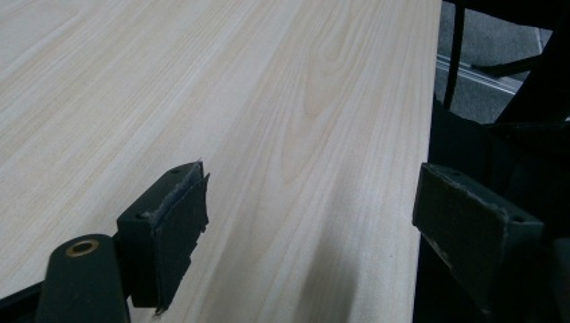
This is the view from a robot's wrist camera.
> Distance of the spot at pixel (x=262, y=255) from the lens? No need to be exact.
About 13 cm
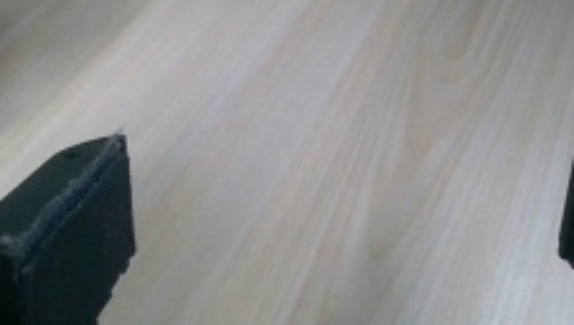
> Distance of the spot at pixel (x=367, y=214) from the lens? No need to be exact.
About 18 cm
